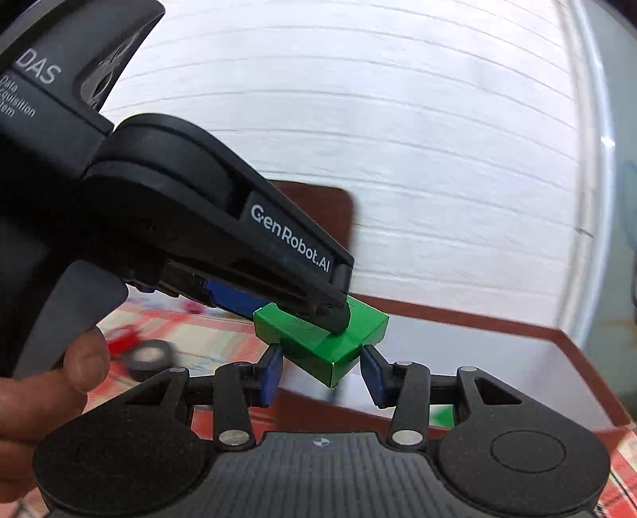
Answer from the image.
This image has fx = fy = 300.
Q1. So how far away from us is the carton at pixel (339, 347) in this picture? No need to be exact.
A1. 12 cm.

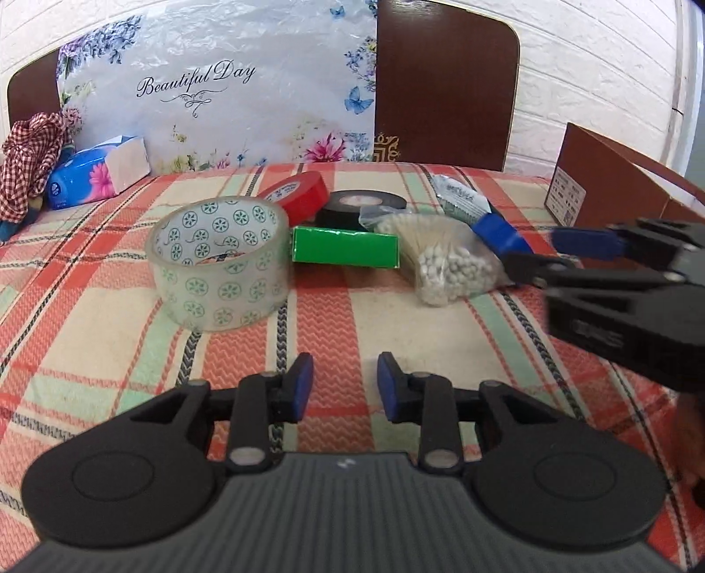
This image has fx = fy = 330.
Q2. So how far away from us is the cotton swab bag at pixel (440, 260) in this picture? No need to be exact.
A2. 19 cm.

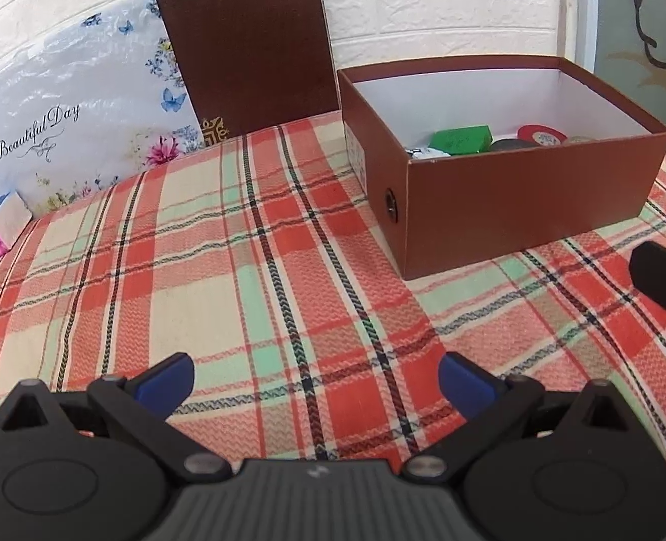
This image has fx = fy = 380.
Q3. So how far away from us is the plaid tablecloth at pixel (244, 294) in this picture? No need to be exact.
A3. 29 cm.

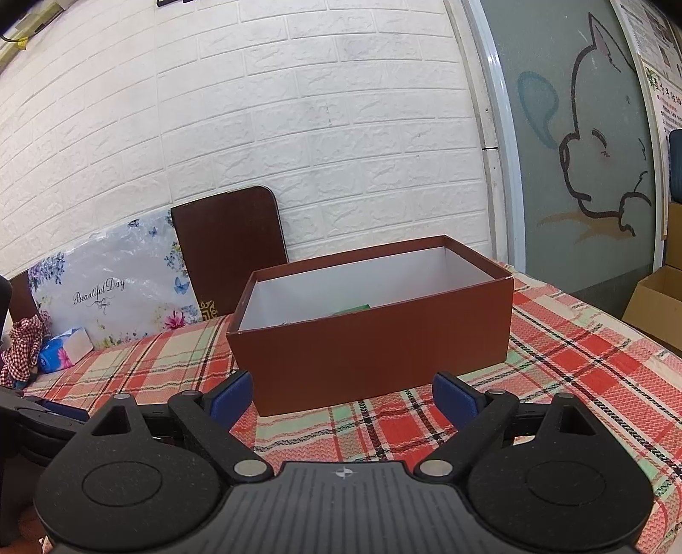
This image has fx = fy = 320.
Q4. So how far away from us is the brown box at pixel (375, 345) in this picture? No need to be exact.
A4. 27 cm.

